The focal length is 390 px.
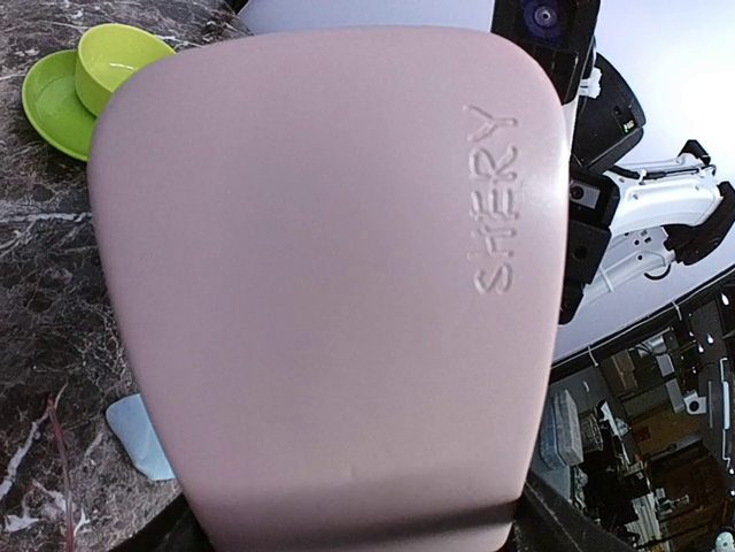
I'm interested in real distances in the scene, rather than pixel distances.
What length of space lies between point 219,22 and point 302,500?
0.702 meters

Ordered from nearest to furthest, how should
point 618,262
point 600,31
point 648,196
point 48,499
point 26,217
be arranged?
point 48,499, point 26,217, point 648,196, point 618,262, point 600,31

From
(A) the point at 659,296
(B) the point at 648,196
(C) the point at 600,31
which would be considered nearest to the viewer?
(B) the point at 648,196

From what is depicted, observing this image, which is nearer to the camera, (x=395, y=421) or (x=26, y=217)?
(x=395, y=421)

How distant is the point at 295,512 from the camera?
0.069 metres

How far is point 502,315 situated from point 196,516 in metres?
0.073

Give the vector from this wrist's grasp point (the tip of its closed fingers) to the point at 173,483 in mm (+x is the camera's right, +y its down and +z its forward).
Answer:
(-116, 73, 111)

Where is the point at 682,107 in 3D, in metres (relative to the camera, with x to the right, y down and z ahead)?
(0.565, -0.295, 0.477)

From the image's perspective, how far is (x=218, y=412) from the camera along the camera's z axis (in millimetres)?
62

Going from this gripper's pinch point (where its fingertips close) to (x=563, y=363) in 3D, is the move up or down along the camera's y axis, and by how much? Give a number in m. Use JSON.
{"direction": "down", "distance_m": 0.125}

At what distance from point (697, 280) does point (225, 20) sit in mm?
993

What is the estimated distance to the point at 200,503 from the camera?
2.63 inches

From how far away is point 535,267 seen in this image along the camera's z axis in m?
0.058

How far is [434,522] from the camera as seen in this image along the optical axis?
7.2cm

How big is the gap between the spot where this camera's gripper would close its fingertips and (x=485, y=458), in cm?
3.8

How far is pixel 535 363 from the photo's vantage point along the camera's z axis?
0.207 feet

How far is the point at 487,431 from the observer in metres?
0.066

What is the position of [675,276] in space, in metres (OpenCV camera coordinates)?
(0.606, -0.002, 0.582)

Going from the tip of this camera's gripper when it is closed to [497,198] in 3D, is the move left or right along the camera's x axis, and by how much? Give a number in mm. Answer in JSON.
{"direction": "right", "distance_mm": 18}

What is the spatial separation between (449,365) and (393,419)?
0.013 m

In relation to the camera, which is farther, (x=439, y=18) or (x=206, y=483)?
(x=439, y=18)

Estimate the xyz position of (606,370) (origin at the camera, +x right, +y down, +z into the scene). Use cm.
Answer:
(360.2, 134.6, 481.3)

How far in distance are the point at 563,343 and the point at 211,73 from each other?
32.12 inches

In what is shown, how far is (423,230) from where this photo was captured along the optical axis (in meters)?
0.056

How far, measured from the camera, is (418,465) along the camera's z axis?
0.067 meters

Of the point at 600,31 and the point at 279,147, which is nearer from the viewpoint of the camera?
the point at 279,147

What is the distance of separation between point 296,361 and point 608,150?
0.761 ft
